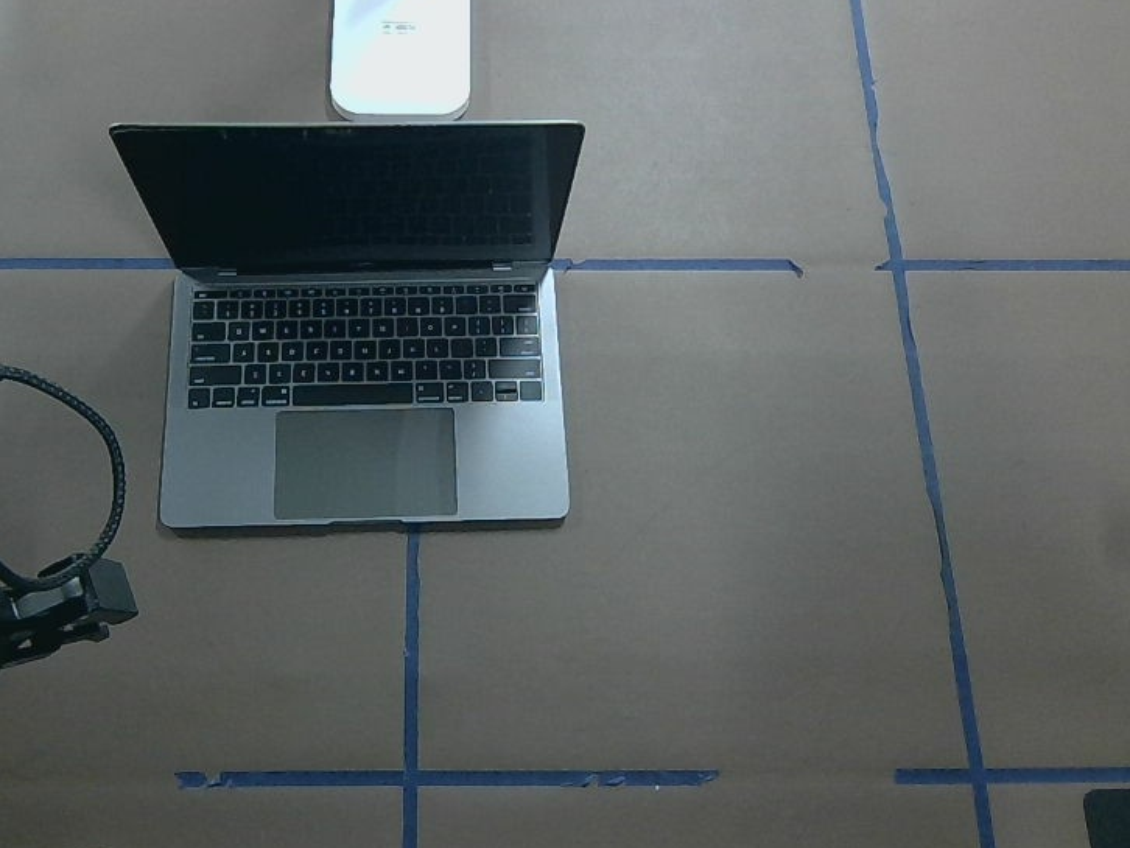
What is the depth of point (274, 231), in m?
0.894
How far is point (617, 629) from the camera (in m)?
0.794
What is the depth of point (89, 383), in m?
0.858
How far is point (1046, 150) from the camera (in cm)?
94.1
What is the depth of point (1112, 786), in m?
0.762
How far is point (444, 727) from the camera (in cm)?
76.7
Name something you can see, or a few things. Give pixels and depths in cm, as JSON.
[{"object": "white desk lamp", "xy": [400, 16], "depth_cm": 96.0}]
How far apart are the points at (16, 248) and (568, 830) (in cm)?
62.5
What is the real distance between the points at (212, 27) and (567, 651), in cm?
62.7
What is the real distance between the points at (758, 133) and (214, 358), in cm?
50.4
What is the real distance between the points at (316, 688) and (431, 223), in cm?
37.9
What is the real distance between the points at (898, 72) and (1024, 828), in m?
0.629
